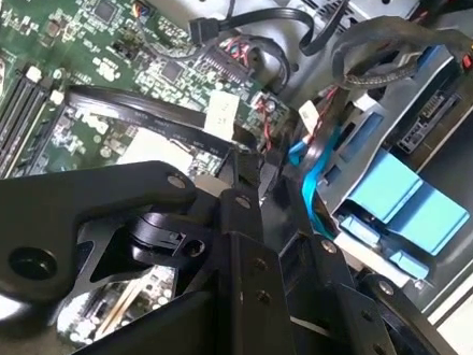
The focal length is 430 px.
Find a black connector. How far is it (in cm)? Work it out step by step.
Location: (205, 28)
Edges: (189, 31), (219, 31)
Size in pixels = 219 - 189 = 30 px
Actual size ≈ 2.0 cm
Depth = focal length × actual size / size in pixels = 430 × 2.0 / 30 = 28.7 cm
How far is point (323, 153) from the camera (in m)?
0.233
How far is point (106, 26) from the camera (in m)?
0.291
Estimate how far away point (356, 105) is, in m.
0.237
